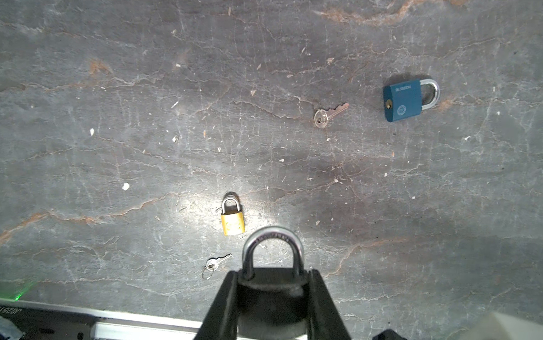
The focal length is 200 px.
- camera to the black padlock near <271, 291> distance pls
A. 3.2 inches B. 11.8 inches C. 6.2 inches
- A. 3.2 inches
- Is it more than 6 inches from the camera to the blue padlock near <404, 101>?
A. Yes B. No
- A. Yes
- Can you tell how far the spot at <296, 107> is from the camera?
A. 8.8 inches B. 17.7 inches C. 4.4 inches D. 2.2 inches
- A. 8.8 inches
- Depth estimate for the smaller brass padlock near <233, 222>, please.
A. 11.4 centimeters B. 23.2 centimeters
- B. 23.2 centimeters
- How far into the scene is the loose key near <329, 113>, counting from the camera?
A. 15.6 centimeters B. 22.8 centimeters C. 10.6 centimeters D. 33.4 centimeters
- B. 22.8 centimeters
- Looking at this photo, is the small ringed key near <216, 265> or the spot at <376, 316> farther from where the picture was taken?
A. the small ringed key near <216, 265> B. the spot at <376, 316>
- B. the spot at <376, 316>
